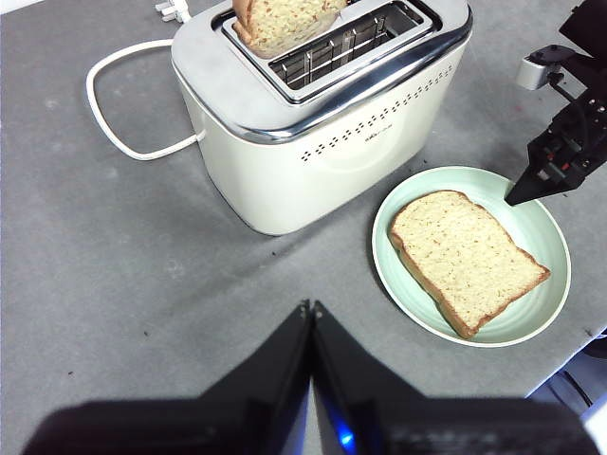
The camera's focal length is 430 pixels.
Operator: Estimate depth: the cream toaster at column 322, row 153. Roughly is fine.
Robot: about 14in
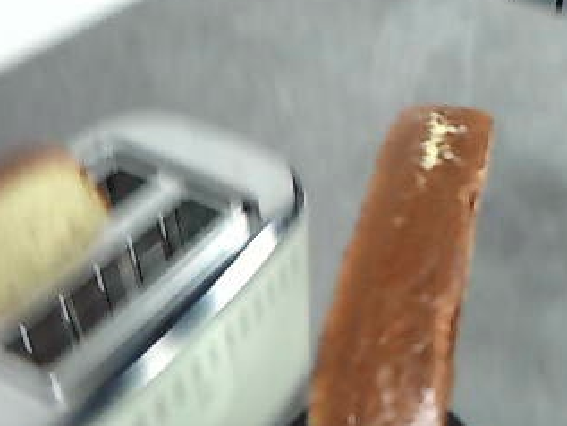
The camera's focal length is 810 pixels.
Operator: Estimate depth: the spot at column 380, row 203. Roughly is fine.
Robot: about 4in
